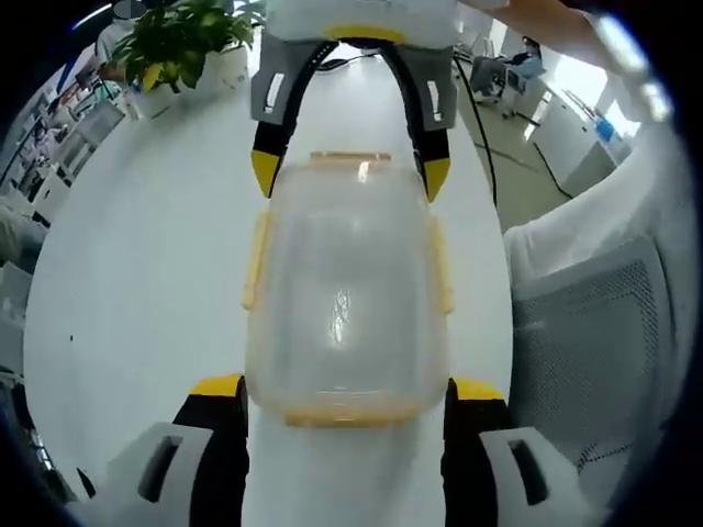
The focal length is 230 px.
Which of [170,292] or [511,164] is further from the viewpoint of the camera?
[511,164]

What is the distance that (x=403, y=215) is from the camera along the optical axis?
0.19 metres

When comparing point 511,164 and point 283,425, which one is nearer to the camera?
point 283,425

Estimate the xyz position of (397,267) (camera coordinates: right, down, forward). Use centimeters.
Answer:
(3.6, -0.3, 17.3)

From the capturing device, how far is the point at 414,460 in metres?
0.14

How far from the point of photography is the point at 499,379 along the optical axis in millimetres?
168

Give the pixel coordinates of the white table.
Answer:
(142, 254)

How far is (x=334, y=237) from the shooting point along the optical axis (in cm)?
18.0

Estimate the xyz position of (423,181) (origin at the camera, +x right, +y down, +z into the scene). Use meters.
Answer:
(0.054, -0.065, 0.154)

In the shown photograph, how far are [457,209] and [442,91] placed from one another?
0.16 metres

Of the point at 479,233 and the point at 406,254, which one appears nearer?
the point at 406,254

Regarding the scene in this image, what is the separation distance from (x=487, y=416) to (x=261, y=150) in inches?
7.33

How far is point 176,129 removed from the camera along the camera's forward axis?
0.31m

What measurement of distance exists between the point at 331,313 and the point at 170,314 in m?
0.17

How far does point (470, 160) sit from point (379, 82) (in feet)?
0.93

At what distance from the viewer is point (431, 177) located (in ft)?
0.48

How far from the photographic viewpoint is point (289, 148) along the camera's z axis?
0.27 meters

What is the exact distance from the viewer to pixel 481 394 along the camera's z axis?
7.9 centimetres
